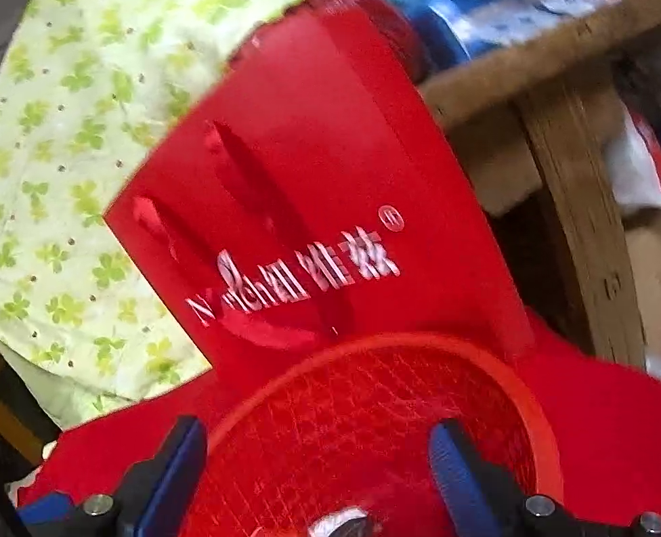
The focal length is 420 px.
I want to know how far pixel (11, 73) is from the camera.
approx. 91.7 cm
how far pixel (404, 61) from the wooden table at (578, 30)
approx. 20.4 cm
Checking: how far is the wooden table at (578, 30) from my camera right now?
approx. 33.8 cm
Camera-to-red gift bag at (307, 211) range?
approx. 28.2 cm
does pixel (338, 385) exceed 20 cm in distance from the camera
Return a boolean.
true
